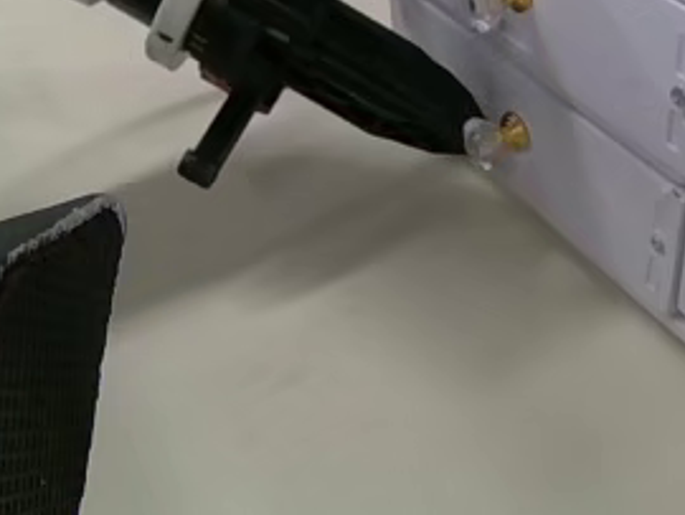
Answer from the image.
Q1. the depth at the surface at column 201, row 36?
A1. ~0.306 m.

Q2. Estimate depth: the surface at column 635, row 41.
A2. ~0.251 m.

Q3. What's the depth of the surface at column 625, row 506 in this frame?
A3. ~0.268 m.

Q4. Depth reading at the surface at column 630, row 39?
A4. ~0.253 m.

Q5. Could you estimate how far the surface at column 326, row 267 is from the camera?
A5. ~0.340 m.

